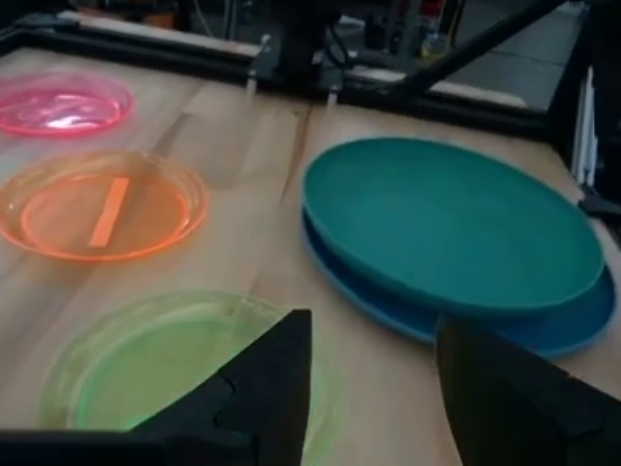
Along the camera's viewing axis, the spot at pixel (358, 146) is 51 cm out.
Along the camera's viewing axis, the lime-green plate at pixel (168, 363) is 30 cm out.
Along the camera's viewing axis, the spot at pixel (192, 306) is 34 cm out.
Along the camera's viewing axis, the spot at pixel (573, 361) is 35 cm out.
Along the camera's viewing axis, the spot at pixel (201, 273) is 37 cm out.
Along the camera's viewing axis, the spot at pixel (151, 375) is 29 cm out.
